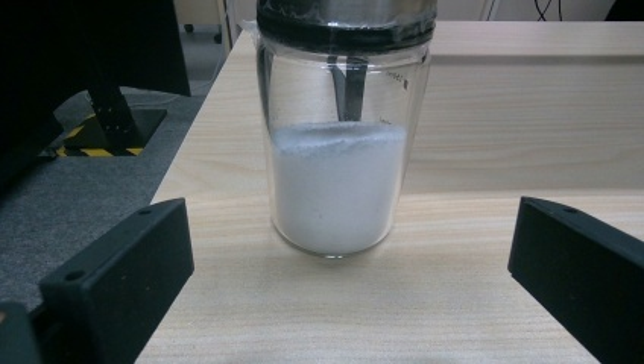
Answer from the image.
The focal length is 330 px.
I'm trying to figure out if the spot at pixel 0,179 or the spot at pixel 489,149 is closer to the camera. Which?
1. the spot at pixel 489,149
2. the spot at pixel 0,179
1.
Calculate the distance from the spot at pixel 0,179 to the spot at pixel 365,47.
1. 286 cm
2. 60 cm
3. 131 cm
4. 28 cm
3.
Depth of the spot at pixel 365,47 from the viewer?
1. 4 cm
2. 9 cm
2.
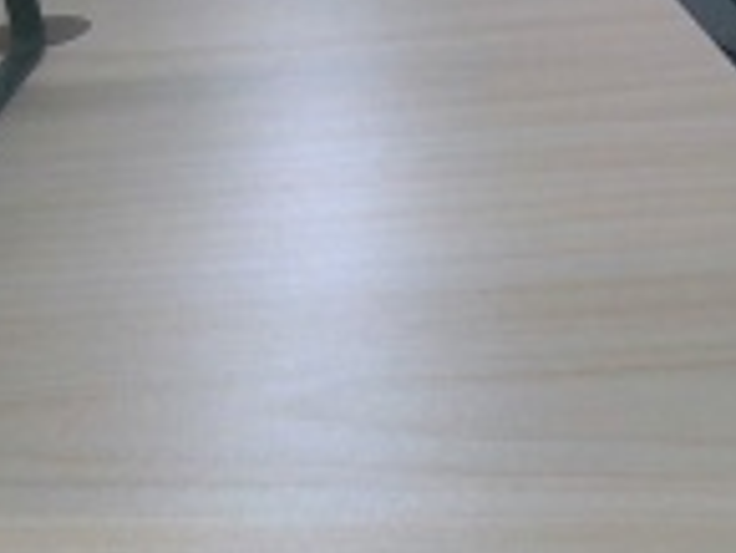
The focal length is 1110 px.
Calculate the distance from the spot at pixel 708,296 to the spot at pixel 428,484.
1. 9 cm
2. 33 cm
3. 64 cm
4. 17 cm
1.
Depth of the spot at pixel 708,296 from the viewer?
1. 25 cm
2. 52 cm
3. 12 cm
1.
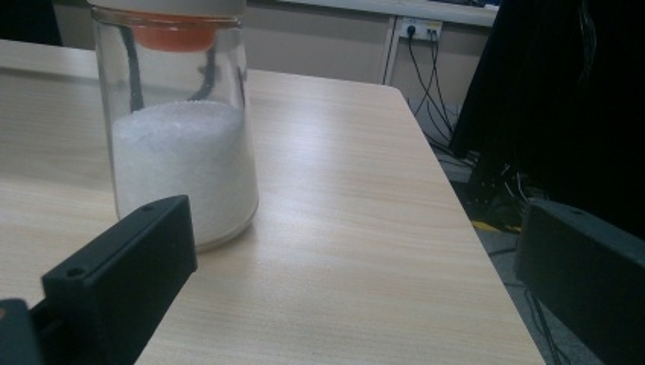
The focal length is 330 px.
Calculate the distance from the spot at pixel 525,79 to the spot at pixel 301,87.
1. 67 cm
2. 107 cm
2.
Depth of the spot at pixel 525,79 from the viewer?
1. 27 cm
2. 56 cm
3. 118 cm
3.
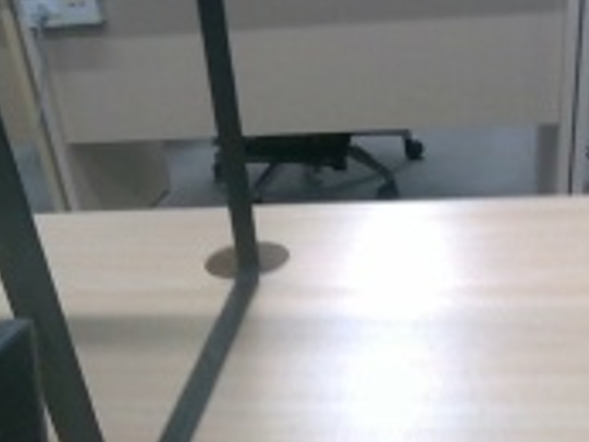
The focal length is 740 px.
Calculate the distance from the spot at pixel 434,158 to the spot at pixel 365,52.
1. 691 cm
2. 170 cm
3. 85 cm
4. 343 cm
3.
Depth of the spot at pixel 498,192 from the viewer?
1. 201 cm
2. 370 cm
1.
